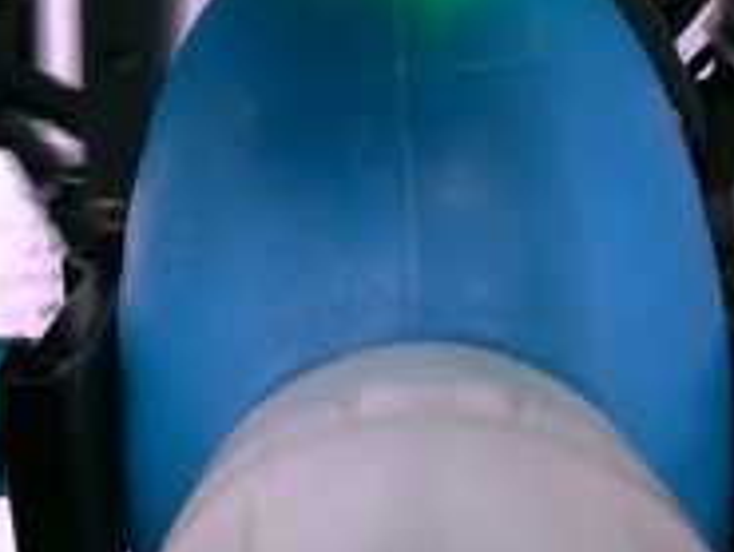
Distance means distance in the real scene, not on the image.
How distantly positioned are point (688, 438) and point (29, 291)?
28.7 cm

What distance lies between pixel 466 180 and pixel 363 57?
0.046 feet

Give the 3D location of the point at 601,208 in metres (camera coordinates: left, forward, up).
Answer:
(-0.021, 0.079, 0.006)

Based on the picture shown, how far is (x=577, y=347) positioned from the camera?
2.92 inches

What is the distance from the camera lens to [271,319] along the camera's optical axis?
7.4 centimetres

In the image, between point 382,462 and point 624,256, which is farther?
point 624,256

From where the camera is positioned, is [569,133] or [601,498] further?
[569,133]

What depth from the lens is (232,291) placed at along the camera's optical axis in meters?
0.07

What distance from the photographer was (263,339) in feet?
0.24

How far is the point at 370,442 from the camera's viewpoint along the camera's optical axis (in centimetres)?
5.8

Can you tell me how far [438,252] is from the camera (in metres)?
0.07

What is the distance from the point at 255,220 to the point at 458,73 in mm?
22

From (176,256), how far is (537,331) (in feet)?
0.11

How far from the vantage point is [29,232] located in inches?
12.54

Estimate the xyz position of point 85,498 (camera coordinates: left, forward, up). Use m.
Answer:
(0.027, 0.081, -0.021)

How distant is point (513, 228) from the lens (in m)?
0.08

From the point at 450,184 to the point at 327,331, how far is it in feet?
0.05

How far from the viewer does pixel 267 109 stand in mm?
76

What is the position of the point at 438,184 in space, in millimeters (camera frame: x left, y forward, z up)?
(-6, 75, 8)

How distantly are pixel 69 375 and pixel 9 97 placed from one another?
0.07 metres
